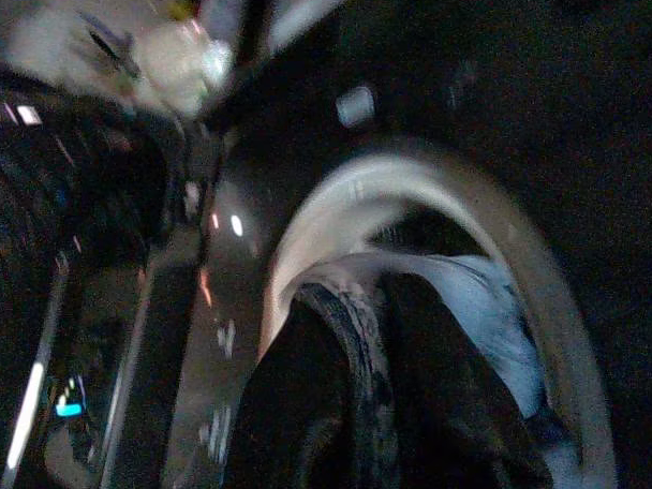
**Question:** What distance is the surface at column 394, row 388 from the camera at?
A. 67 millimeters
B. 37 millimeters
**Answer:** A

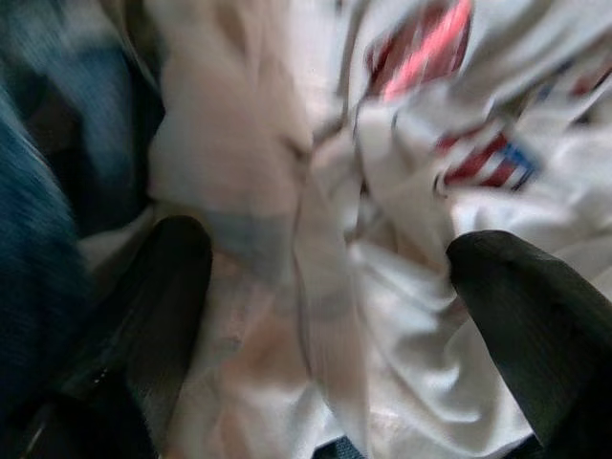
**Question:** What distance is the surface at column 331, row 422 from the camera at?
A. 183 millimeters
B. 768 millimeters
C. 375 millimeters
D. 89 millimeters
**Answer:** D

